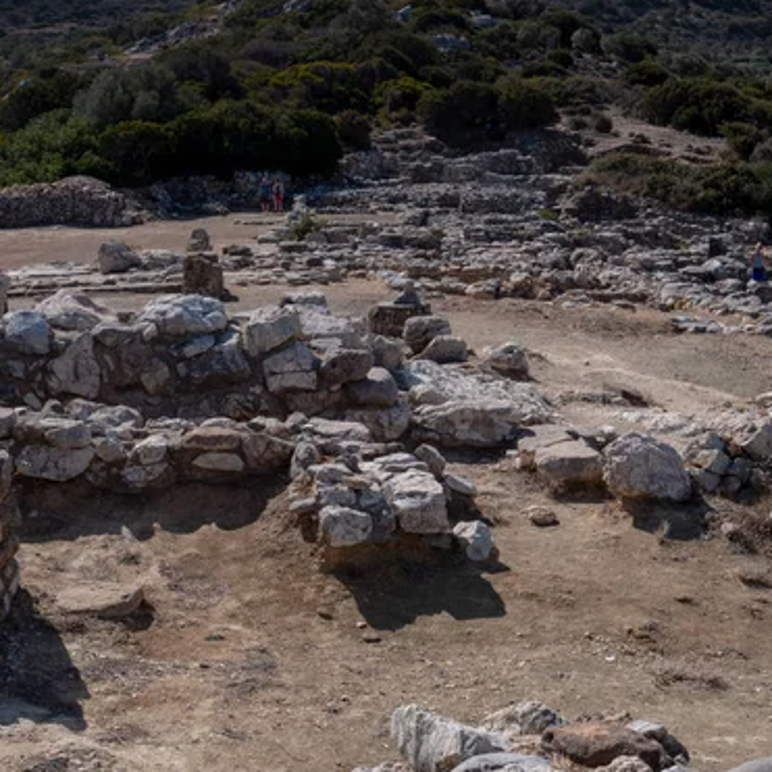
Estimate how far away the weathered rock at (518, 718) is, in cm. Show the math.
Endpoints: (483, 719), (564, 719)
Physical span ≈ 35.5 cm
Apparent span = 564 − 483 = 81 px
Focal length ≈ 1100 px
Depth = focal length × physical span ÷ apparent span = 1100 × 35.5 ÷ 81 = 482.1 cm
